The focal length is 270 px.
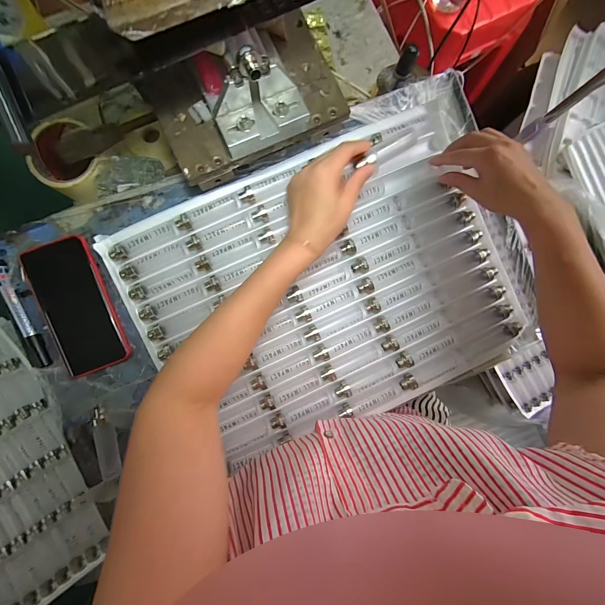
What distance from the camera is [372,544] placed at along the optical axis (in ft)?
0.596

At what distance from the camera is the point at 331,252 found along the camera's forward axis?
336mm

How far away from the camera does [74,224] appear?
1.102 ft

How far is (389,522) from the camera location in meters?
0.184

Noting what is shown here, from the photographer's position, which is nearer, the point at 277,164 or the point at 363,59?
the point at 277,164

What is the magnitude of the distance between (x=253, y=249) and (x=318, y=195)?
0.392 ft

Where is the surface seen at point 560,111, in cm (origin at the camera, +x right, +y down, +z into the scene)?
(59.9, -44.2, 62.3)

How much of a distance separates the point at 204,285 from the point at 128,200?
0.145 m

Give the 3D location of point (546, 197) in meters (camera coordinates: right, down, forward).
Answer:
(0.244, -0.104, 0.268)

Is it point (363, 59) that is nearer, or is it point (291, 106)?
point (291, 106)

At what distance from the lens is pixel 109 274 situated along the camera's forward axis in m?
0.325

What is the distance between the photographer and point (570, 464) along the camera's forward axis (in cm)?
19.1

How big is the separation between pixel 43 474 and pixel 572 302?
2.609 ft

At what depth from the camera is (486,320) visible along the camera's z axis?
0.360 m

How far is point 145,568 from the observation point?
0.159 metres

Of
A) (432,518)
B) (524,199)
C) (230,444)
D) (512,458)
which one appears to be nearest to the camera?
(432,518)

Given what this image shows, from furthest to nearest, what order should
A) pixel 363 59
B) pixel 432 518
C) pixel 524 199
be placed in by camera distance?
1. pixel 363 59
2. pixel 524 199
3. pixel 432 518

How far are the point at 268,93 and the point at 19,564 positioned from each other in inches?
30.72

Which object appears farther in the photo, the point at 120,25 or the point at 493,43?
the point at 493,43

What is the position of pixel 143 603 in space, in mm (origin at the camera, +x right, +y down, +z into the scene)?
(-89, 168, 150)

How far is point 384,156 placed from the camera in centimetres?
28.5

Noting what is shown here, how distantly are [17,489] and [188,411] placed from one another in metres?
0.497

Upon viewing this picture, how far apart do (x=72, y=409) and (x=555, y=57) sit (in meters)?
1.319
